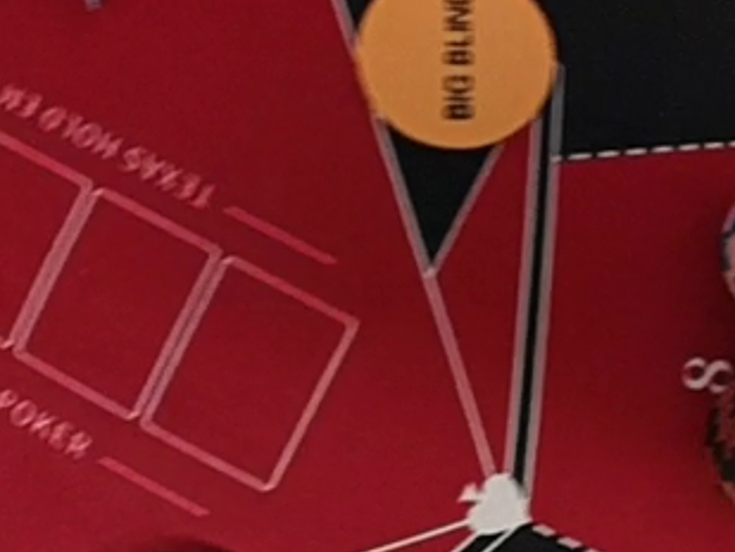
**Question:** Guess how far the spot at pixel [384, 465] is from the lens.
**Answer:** I'd say 7.6 inches.

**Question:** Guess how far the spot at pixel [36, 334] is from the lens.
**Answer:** I'd say 7.6 inches.

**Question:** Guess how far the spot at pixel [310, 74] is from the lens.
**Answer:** I'd say 7.8 inches.

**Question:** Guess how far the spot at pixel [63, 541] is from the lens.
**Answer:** I'd say 7.4 inches.

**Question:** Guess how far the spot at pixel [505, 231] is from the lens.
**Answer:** I'd say 7.8 inches.

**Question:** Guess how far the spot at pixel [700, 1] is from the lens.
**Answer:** I'd say 8.1 inches.

